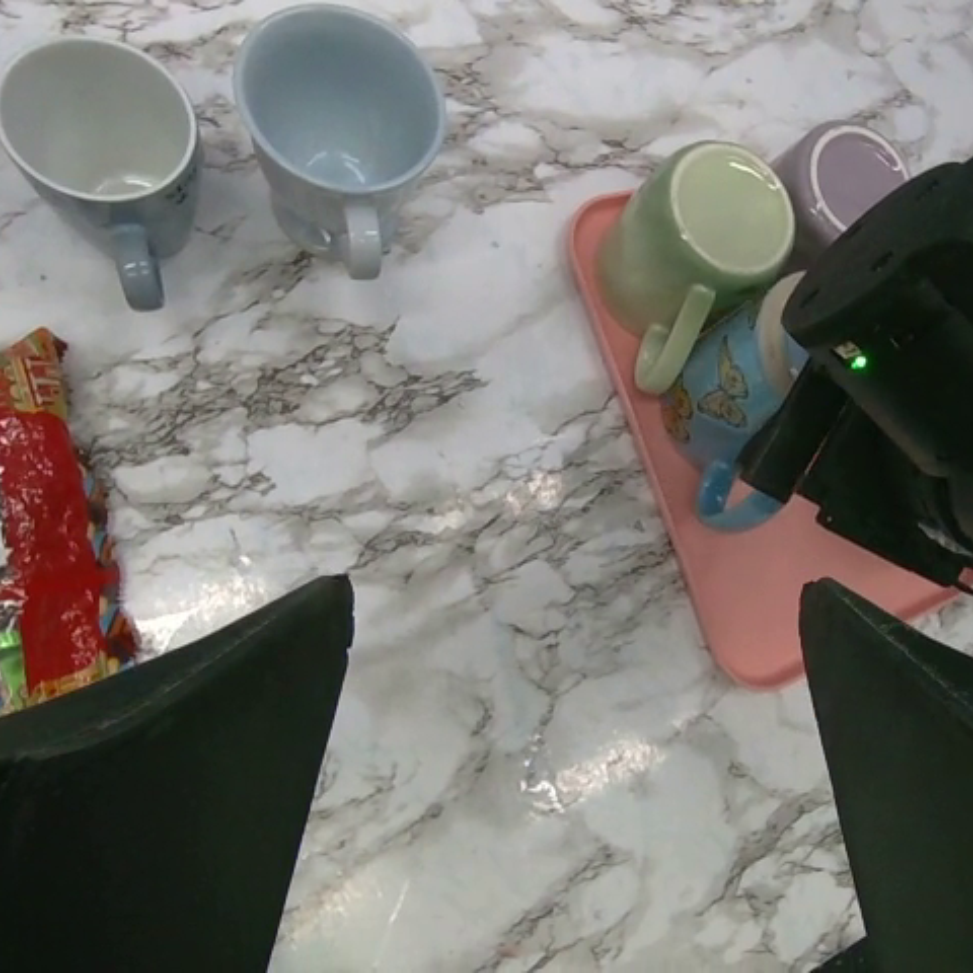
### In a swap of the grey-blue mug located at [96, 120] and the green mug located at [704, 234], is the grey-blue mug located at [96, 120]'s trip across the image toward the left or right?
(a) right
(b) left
(a) right

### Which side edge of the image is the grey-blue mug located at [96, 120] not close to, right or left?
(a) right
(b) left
(a) right

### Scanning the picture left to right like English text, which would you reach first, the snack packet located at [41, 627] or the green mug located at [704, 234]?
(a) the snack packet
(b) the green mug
(a) the snack packet

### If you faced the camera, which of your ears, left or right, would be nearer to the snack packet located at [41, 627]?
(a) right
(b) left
(a) right

